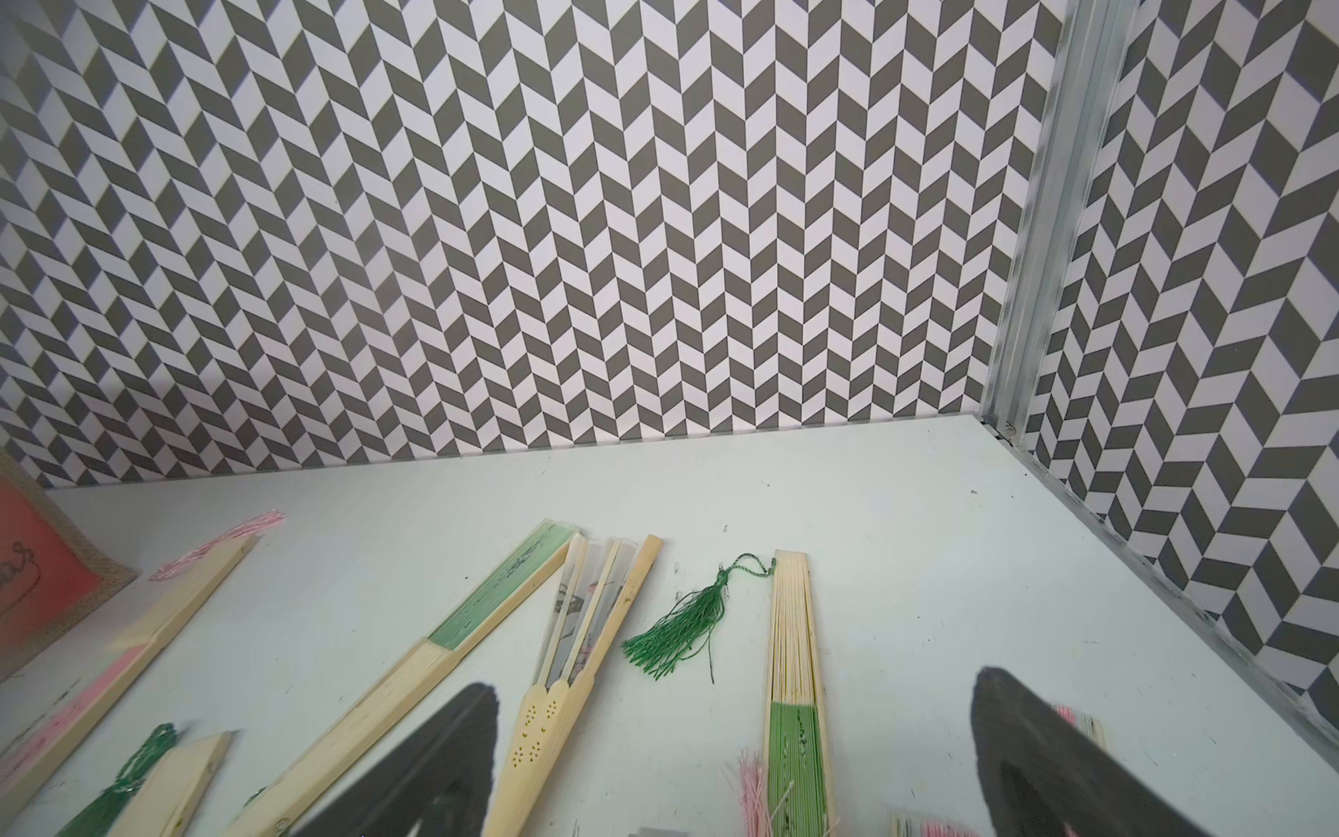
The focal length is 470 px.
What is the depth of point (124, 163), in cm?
37.9
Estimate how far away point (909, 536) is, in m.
0.357
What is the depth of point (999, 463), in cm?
43.9
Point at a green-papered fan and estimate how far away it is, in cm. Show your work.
Position in the image: (793, 674)
Endpoints: (768, 696), (822, 692)
Size in the image = √((822 − 768)² + (696 − 692)²) = 54 px
Actual size ≈ 2.9 cm
Depth = focal length × actual size / size in the image = 470 × 2.9 / 54 = 25.2 cm
